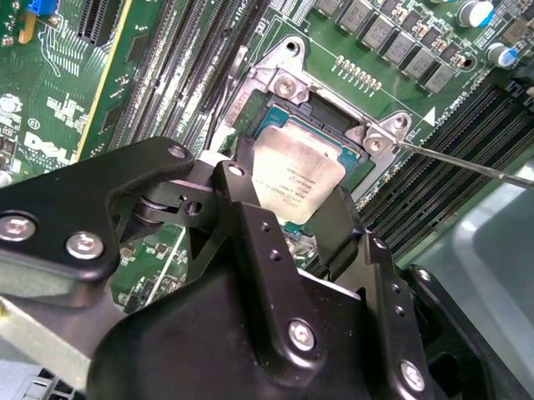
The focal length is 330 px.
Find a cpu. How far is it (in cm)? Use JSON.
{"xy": [296, 172], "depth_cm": 15.2}
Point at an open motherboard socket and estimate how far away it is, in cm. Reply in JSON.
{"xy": [288, 82], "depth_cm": 13.1}
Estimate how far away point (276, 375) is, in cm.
6.0
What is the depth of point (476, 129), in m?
0.141
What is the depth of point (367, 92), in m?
0.136
